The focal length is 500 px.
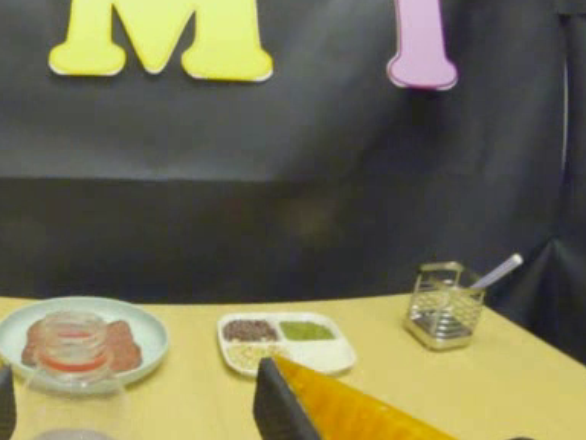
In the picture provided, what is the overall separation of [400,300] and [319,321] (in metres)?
0.199

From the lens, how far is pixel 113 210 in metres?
0.704

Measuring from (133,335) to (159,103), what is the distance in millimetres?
398

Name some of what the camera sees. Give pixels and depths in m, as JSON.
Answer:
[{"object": "divided white dish", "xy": [287, 344], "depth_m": 0.571}, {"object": "small metal holder", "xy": [444, 306], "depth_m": 0.636}]

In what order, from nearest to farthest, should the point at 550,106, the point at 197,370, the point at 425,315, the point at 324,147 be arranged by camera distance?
the point at 197,370 → the point at 425,315 → the point at 324,147 → the point at 550,106

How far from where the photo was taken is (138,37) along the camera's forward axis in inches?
26.95

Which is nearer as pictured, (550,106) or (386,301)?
(386,301)

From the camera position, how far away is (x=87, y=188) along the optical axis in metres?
0.683

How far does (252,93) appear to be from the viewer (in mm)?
767

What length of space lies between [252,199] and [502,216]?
0.590 m

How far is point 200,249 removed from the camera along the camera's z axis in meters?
0.771

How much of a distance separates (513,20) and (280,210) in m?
0.747

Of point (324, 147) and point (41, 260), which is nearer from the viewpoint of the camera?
point (41, 260)

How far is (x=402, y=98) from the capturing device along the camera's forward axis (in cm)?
87.9

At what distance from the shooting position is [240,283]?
812mm

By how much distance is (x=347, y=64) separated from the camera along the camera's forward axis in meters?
0.820

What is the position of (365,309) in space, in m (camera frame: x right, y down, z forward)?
(0.113, 0.150, 0.732)

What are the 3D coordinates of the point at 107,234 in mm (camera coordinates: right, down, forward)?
(-273, 27, 707)
